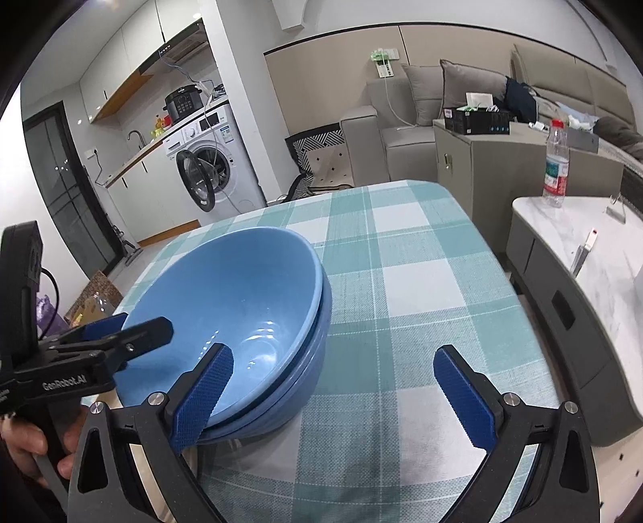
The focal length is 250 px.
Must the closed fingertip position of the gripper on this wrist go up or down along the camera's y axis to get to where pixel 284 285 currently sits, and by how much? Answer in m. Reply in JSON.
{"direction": "up", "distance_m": 0.032}

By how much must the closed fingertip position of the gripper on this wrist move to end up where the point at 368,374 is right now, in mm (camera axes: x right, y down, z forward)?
(27, 41, 60)

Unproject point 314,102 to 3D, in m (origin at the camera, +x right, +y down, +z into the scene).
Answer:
(-0.147, -1.354, 1.545)

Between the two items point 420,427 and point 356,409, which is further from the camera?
point 356,409

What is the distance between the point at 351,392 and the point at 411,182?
40.2 centimetres

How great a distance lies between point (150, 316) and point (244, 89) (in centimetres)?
153.4

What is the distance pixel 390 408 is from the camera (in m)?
0.162

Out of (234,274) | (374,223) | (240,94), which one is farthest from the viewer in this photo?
(240,94)

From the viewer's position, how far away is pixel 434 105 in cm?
117.3

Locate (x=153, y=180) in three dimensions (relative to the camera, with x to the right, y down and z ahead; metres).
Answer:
(-1.558, -0.855, 1.586)

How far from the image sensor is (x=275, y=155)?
4.945ft

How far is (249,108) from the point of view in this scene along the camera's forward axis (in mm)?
1176

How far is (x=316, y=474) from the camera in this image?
5.30 inches

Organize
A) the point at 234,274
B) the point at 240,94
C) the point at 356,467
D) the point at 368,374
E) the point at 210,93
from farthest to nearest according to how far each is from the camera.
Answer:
1. the point at 210,93
2. the point at 240,94
3. the point at 234,274
4. the point at 368,374
5. the point at 356,467

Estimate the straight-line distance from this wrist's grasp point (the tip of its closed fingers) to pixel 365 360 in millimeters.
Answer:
81

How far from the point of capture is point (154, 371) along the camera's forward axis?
14.8cm

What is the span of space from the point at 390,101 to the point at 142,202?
232.2 cm

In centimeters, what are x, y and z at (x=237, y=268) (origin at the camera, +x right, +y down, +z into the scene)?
(-8.5, -0.9, 20.8)

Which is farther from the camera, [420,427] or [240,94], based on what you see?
[240,94]

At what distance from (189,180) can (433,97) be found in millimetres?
1737

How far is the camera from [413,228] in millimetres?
324

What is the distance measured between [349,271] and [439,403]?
0.179 metres

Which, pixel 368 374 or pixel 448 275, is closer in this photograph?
pixel 368 374

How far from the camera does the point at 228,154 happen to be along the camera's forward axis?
135.2cm

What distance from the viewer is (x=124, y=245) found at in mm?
1934

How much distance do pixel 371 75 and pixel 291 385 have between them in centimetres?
198.9

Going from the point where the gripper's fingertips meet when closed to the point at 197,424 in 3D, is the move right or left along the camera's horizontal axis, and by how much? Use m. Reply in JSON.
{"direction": "left", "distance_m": 0.049}
